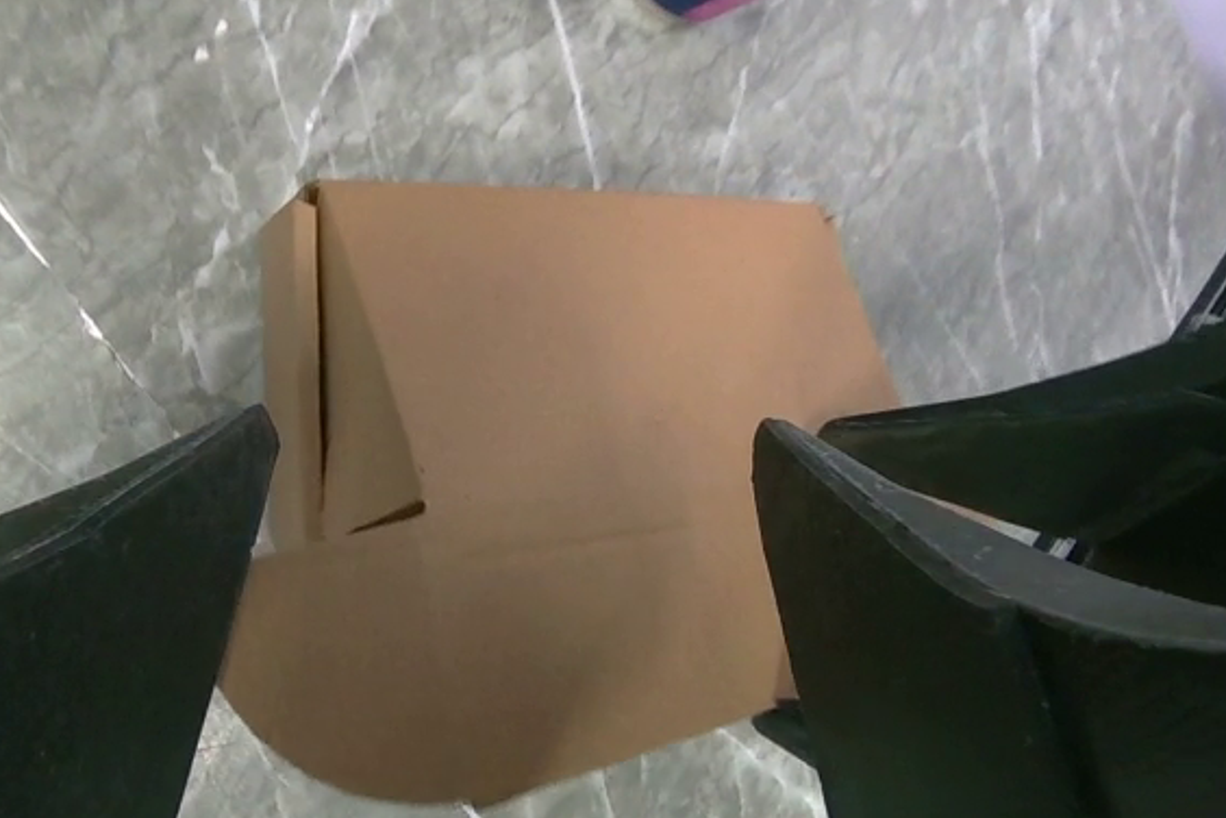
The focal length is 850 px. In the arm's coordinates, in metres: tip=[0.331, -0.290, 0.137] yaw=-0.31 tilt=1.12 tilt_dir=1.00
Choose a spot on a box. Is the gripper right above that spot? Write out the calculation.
Box: at (509, 597)
Spot straight below the gripper: (455, 438)
Offset right in the picture ≈ 0.007 m
Offset up in the picture ≈ -0.029 m
Picture right, in the arm's axes = (cos(yaw), sin(yaw)) = (cos(-0.31), sin(-0.31)) = (0.952, -0.305)
Picture up, in the arm's axes = (-sin(yaw), cos(yaw)) = (0.305, 0.952)
Move = offset right × picture right + offset up × picture up = 0.007 × (0.952, -0.305) + (-0.029) × (0.305, 0.952) = (-0.002, -0.030) m
Goal = tip + move = (0.331, -0.290) + (-0.002, -0.030) = (0.329, -0.320) m
Distance to move = √((-0.002)² + (-0.030)²) = 0.030 m
Lined up (within 0.02 m)? 0.030 ≥ 0.02, so no
